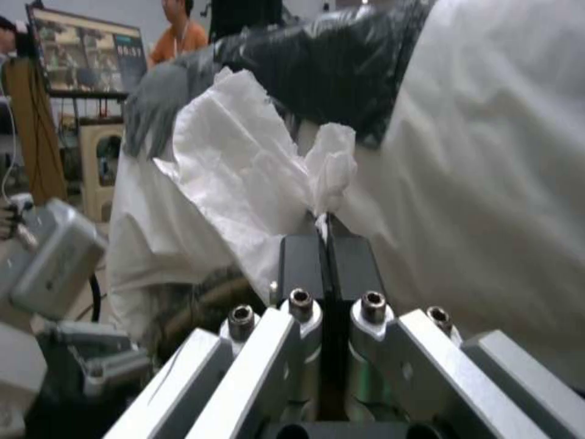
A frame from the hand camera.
nearest pick (the surface at [489, 316], the surface at [327, 99]): The surface at [489, 316]
the surface at [505, 53] ↔ the surface at [489, 316] distance: 0.189 meters
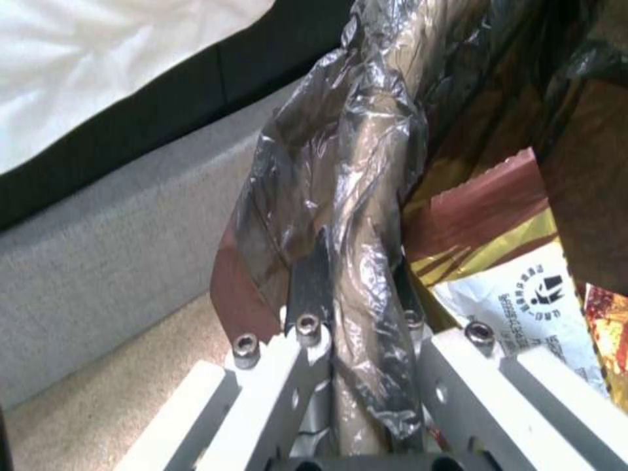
nearest pick (the surface at [126, 280], the surface at [42, 299]): The surface at [42, 299]
the surface at [61, 80] ↔ the surface at [48, 311] distance: 0.195 meters
